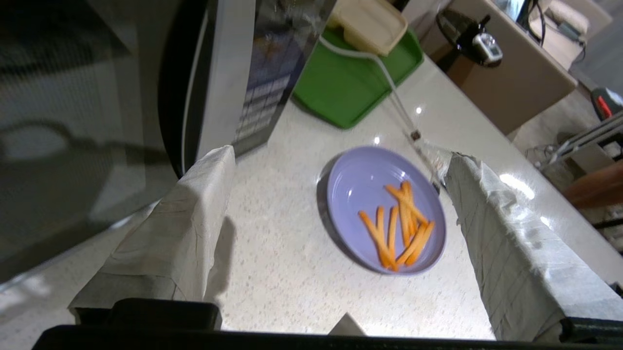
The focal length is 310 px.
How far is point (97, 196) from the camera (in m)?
0.248
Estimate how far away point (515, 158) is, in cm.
66.9
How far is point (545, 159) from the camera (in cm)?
187.7
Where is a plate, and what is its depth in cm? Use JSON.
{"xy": [371, 168], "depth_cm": 48.0}
